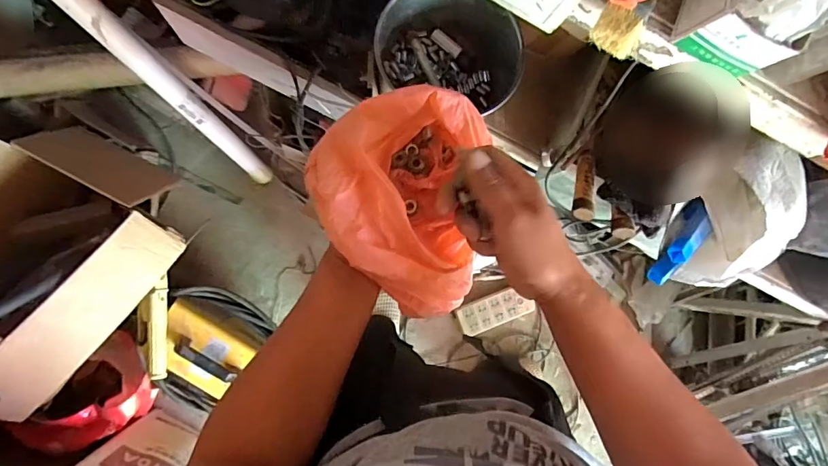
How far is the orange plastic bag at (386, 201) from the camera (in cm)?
39.9
